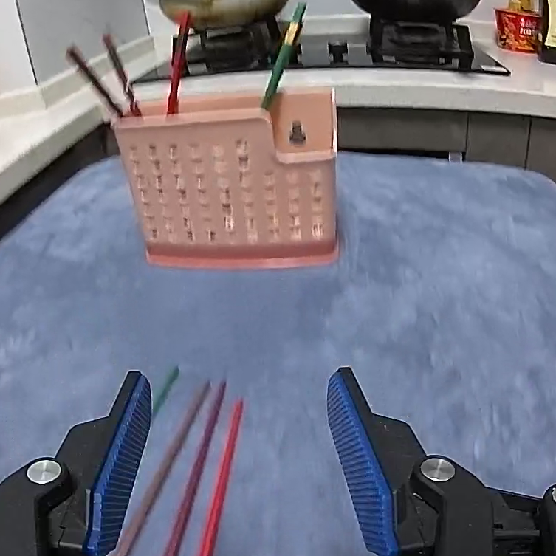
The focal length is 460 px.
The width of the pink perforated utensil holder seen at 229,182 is 17.8 cm.
